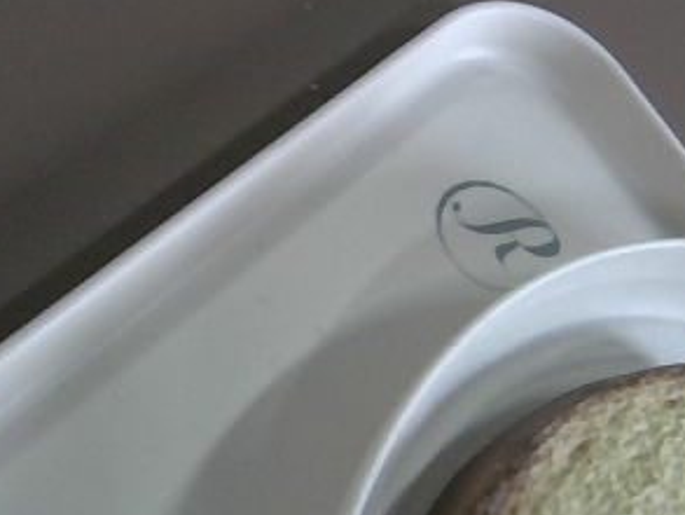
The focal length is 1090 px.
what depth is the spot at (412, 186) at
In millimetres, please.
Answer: About 231 millimetres from the camera.
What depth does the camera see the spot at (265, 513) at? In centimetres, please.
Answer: Somewhere near 19.1 centimetres.
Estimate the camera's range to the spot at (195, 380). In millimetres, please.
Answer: It's roughly 193 millimetres from the lens.
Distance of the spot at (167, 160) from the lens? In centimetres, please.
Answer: Somewhere near 20.7 centimetres.
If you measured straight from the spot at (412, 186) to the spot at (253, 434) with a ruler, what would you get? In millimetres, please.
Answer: About 67 millimetres apart.
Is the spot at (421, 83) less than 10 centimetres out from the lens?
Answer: No.
